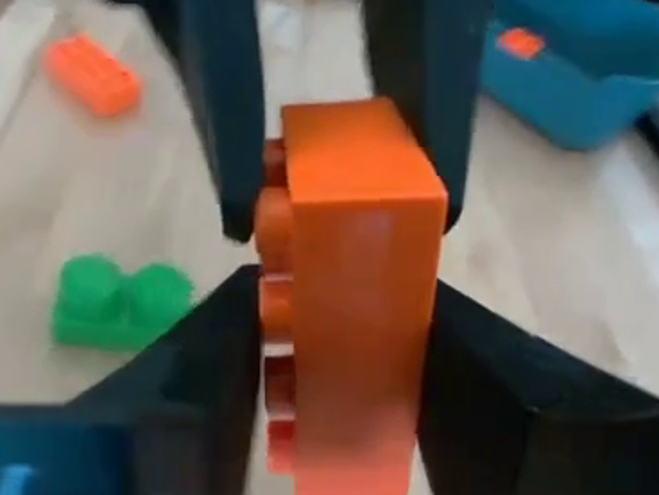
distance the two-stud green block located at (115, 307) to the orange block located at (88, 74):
18.2 centimeters
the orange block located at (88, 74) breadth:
3.6 centimeters
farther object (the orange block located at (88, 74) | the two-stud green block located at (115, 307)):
the orange block
